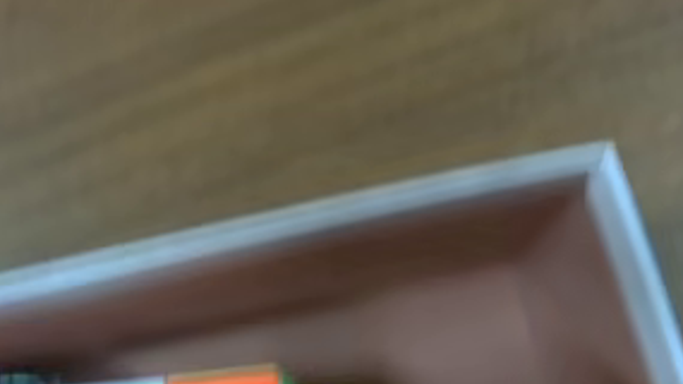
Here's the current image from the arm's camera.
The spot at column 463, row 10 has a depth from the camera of 24.7 centimetres.
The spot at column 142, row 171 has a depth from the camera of 23.4 centimetres.
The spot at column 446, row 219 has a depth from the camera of 15.0 centimetres.
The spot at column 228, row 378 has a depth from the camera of 16.4 centimetres.
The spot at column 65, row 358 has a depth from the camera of 19.4 centimetres.
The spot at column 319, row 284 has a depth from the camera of 18.0 centimetres.
